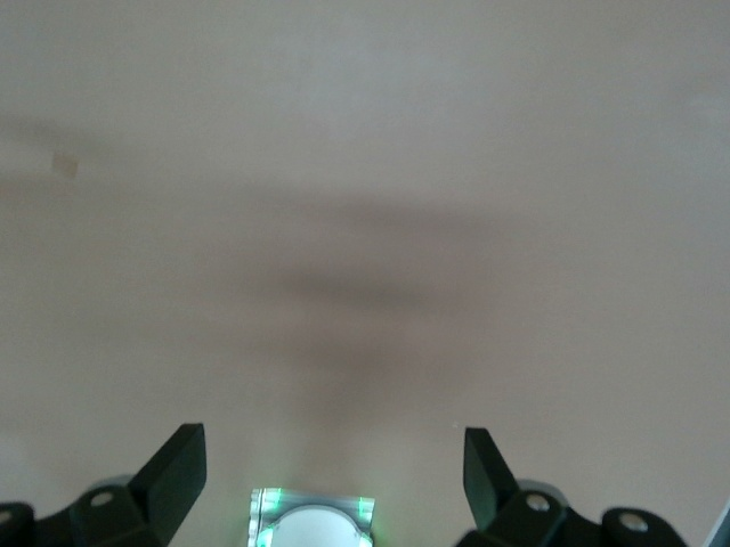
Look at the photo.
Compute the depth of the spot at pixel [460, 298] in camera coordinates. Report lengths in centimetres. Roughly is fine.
about 59 centimetres

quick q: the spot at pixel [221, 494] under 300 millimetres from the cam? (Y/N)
N

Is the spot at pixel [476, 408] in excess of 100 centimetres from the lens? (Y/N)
N

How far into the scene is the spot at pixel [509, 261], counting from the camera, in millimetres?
about 579 millimetres

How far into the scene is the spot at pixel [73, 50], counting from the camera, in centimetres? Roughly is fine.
about 49 centimetres

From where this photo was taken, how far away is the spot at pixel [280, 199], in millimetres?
about 546 millimetres

